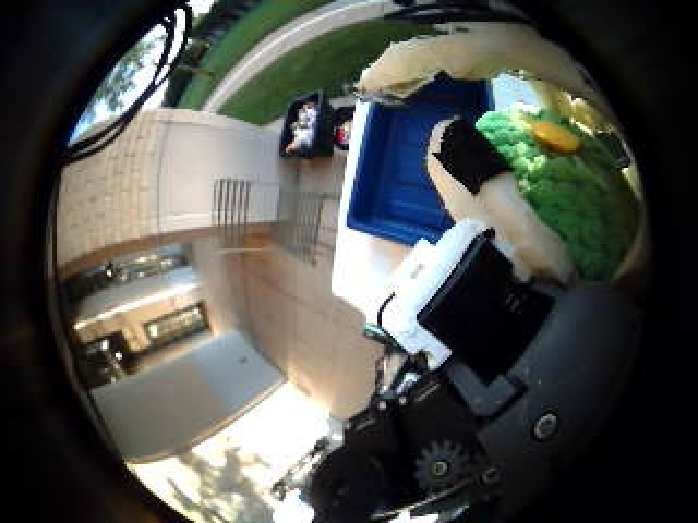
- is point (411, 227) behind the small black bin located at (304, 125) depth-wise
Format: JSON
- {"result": false}
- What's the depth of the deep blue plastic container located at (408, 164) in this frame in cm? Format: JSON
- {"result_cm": 33.5}
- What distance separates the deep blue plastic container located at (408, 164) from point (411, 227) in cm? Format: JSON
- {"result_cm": 14.7}
